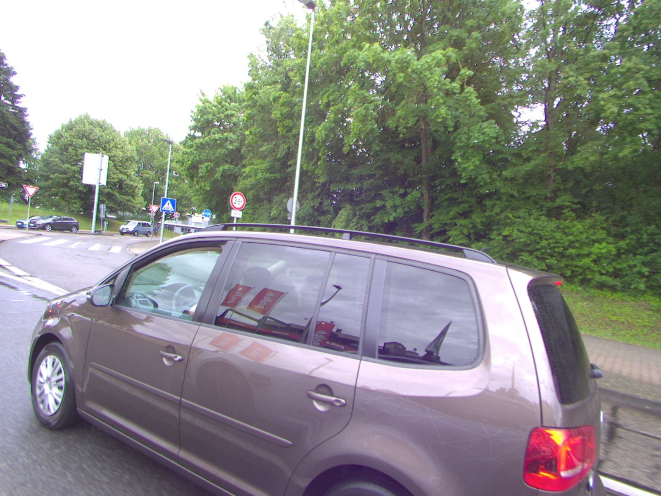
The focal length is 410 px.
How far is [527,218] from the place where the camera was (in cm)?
1434

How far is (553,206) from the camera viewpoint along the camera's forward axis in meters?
14.5

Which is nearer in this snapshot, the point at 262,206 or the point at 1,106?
the point at 262,206

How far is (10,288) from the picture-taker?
8.60 m

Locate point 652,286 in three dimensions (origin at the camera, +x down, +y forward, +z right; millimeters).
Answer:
(1214, 12907, 10535)

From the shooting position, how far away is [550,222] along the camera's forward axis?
13832 millimetres

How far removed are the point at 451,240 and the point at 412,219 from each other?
4.35 metres

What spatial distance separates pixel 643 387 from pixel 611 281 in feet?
25.0

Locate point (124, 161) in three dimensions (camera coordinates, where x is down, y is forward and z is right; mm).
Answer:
(-11518, 58205, -28609)

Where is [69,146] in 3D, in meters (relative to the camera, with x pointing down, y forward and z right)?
(-12.51, 54.09, -33.52)

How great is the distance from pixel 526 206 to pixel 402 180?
602cm

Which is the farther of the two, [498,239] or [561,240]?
[498,239]

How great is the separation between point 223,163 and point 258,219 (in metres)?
11.5

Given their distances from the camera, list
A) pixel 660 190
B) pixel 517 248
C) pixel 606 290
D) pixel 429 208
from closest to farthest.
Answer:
pixel 660 190
pixel 606 290
pixel 517 248
pixel 429 208

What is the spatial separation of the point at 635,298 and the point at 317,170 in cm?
1393

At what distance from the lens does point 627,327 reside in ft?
39.1

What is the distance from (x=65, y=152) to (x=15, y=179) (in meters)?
7.39

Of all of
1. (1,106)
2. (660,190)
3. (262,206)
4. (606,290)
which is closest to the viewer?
(660,190)

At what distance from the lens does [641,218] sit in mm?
12571

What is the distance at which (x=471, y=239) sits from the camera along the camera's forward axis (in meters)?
18.7

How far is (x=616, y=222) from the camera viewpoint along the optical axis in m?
15.5

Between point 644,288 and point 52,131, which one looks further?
point 52,131

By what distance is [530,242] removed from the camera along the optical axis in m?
14.3
